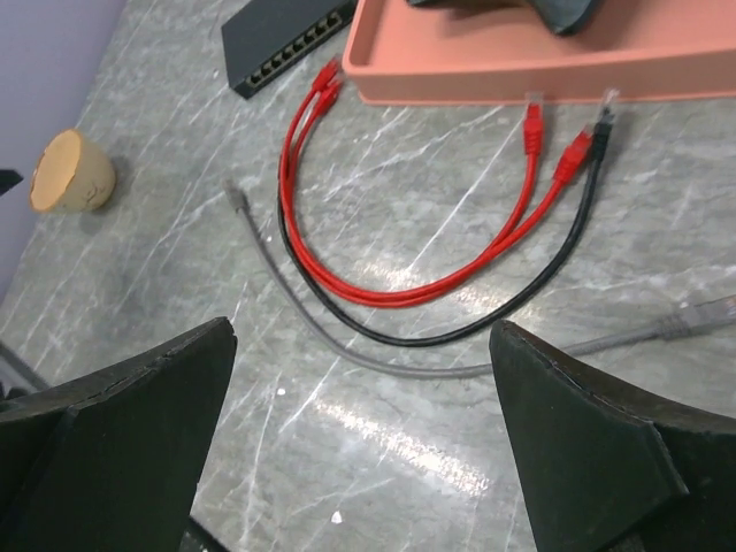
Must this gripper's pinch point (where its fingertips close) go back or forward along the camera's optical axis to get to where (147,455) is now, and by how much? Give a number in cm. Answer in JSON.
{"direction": "back", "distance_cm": 5.5}

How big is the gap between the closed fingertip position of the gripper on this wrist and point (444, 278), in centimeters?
17.8

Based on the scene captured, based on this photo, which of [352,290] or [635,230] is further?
[352,290]

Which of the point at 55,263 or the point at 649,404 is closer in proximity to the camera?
the point at 649,404

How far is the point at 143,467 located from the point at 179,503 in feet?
0.076

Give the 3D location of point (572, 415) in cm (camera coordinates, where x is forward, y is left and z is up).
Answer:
(8.7, -3.8, -2.7)

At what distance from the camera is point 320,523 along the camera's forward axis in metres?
0.329

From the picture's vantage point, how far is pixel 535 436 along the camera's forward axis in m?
0.108

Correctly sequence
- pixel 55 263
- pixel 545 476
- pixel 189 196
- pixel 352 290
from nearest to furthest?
pixel 545 476 → pixel 352 290 → pixel 189 196 → pixel 55 263

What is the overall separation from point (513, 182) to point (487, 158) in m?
0.030

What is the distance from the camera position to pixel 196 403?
118 mm

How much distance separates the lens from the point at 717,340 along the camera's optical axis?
0.239 metres

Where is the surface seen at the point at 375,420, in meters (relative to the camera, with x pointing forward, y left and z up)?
(0.327, 0.001, -0.106)

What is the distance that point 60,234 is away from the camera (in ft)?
2.137

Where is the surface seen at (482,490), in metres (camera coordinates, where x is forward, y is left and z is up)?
(0.280, -0.066, -0.135)

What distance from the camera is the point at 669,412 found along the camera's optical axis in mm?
75

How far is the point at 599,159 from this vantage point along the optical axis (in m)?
0.282

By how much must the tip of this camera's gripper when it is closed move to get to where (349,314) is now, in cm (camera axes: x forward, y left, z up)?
(21.3, 1.7, -1.4)

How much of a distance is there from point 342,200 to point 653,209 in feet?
0.768

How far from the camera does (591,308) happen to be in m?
0.274

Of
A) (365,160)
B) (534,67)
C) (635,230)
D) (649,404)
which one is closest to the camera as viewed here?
(649,404)

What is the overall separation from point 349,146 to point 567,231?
0.206 m

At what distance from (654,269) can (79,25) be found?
0.881 metres

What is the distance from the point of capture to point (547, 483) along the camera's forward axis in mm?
99

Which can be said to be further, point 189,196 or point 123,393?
point 189,196

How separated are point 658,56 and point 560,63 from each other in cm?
5.4

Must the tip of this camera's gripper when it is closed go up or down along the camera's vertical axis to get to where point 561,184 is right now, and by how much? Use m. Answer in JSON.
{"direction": "up", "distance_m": 0.076}
